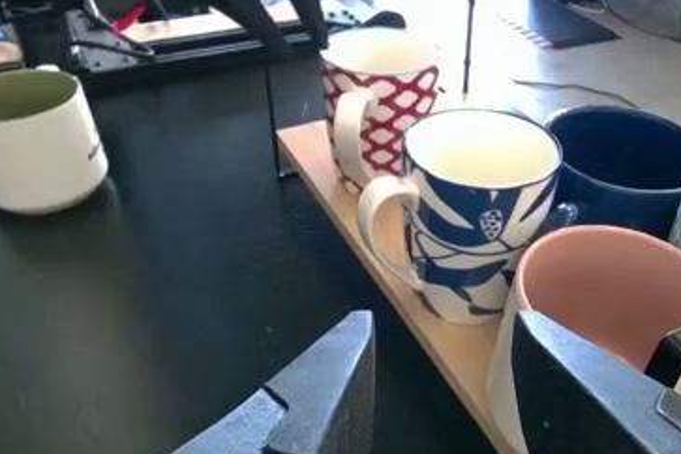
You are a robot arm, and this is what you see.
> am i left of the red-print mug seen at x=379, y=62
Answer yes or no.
no
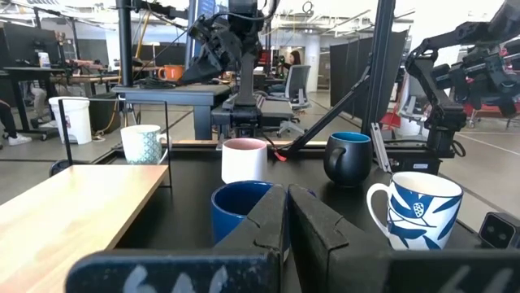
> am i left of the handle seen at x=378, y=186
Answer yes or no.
yes
